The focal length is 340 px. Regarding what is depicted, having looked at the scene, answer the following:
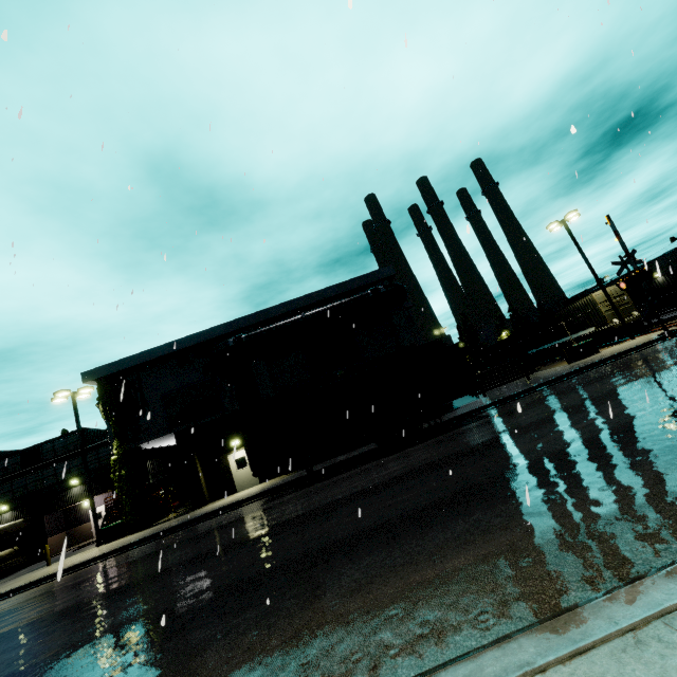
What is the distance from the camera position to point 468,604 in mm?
3412

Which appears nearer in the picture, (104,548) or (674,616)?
(674,616)

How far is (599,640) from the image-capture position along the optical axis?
7.08 ft

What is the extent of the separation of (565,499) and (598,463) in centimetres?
137

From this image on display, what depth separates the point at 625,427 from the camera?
6883mm

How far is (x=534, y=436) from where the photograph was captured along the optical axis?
351 inches

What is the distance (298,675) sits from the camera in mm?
3318

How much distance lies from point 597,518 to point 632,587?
1.89 meters

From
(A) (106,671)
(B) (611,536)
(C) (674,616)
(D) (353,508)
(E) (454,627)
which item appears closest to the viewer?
(C) (674,616)

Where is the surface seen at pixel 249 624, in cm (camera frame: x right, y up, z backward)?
(-124, -397, -469)

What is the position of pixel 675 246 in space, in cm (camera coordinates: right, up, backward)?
(4877, 1325, -4900)

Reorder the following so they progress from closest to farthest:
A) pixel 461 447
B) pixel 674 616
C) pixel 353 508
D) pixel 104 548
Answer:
pixel 674 616, pixel 353 508, pixel 461 447, pixel 104 548

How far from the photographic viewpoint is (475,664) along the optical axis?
2.31 m

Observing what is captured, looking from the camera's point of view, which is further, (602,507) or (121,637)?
(121,637)

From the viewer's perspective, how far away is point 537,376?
2336 cm

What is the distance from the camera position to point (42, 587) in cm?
1495

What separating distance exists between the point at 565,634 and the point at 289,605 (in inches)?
150

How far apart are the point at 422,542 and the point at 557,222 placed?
1080 inches

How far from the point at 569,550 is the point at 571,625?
5.32 feet

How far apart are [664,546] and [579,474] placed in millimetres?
2477

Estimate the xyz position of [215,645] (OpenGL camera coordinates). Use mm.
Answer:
(-1628, -4060, -4473)

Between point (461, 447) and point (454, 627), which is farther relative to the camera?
point (461, 447)

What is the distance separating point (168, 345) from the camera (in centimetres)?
2255
